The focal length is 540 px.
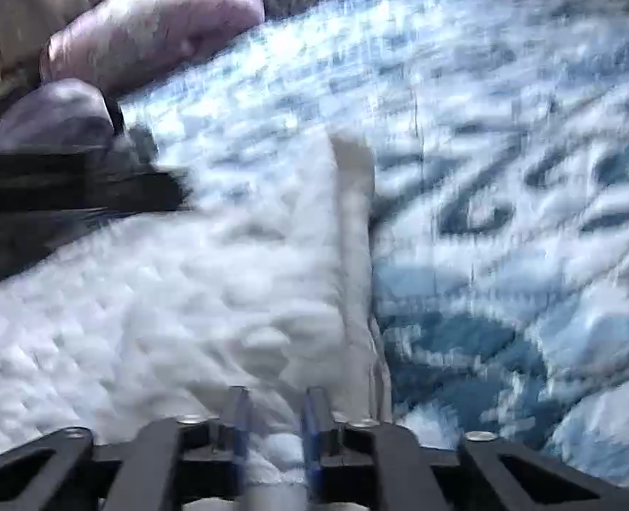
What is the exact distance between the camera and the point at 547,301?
0.196 m

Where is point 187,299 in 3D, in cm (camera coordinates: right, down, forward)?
(-5.3, 1.8, 21.8)

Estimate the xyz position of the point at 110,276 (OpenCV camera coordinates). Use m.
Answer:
(-0.131, 0.013, 0.328)

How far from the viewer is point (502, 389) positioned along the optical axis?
17.2 cm

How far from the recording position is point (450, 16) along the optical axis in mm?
673

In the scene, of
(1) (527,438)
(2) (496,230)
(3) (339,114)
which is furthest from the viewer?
(3) (339,114)

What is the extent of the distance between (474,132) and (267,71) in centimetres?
49.8

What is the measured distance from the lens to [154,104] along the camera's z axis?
0.953m

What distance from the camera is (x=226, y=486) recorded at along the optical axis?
8.9cm

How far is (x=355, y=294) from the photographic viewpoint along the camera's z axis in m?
0.210

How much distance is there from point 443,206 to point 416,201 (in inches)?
0.82

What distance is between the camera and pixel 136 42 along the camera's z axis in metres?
1.203

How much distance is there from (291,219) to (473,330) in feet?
0.316

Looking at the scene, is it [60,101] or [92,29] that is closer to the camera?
[60,101]

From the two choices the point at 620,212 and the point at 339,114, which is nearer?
the point at 620,212

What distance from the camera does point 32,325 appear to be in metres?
0.315

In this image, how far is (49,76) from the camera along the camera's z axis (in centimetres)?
131.0

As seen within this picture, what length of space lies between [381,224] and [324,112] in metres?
0.229

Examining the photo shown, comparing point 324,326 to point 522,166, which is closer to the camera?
point 324,326

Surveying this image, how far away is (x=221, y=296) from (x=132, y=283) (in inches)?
4.63

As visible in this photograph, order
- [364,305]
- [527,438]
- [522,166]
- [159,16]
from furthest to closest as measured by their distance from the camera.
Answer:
[159,16], [522,166], [364,305], [527,438]

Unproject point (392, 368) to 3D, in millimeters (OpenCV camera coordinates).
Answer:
(30, 43, 201)

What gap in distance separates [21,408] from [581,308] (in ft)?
0.852
